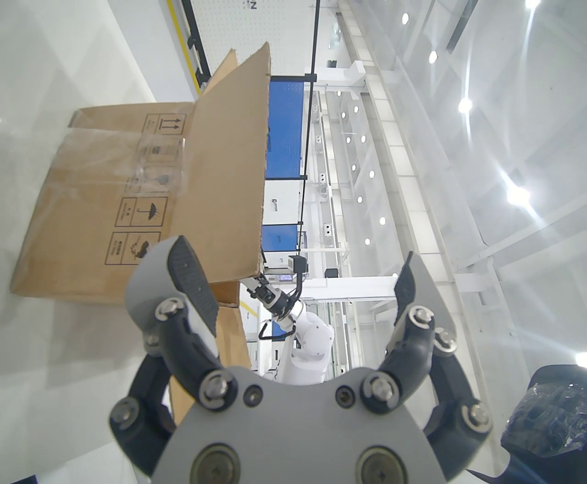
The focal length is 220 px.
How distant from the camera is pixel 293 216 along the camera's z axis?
14.277 ft

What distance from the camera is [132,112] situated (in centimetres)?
27.5

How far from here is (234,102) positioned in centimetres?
22.7

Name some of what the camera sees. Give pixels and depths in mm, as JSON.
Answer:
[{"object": "white table", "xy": [68, 348], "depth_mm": 252}, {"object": "cardboard box", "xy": [114, 192], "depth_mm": 233}]

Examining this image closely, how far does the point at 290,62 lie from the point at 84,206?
2.420 m

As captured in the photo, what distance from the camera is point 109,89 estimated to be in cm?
31.4

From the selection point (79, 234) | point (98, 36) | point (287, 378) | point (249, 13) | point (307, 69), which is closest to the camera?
point (79, 234)

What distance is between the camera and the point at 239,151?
0.203m

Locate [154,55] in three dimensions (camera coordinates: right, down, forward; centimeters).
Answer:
(-97.5, -125.1, 137.1)

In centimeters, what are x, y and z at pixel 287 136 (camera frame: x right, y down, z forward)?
(-15.0, -131.9, 273.0)

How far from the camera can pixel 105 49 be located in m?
0.297

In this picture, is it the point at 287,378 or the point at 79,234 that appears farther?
the point at 287,378

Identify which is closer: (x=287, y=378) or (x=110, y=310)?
(x=110, y=310)

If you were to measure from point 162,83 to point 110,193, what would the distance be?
183.2 cm

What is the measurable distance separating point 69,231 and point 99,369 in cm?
21.9

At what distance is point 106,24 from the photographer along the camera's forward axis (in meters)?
0.291

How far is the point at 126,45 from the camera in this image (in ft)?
1.109

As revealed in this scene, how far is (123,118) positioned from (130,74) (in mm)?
172
